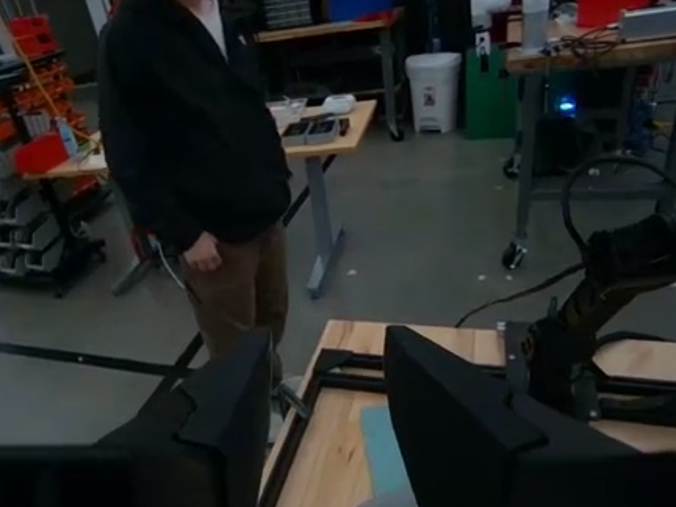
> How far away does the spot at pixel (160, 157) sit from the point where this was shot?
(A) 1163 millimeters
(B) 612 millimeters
A
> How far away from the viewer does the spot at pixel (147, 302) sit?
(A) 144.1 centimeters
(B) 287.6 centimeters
B
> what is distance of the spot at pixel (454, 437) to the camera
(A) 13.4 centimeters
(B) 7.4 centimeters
B
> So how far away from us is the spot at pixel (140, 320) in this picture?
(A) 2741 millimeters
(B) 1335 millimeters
A
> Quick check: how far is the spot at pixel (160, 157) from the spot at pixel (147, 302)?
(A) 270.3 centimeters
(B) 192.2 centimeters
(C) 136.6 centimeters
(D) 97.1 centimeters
B
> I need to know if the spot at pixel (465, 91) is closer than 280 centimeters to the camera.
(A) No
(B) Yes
A
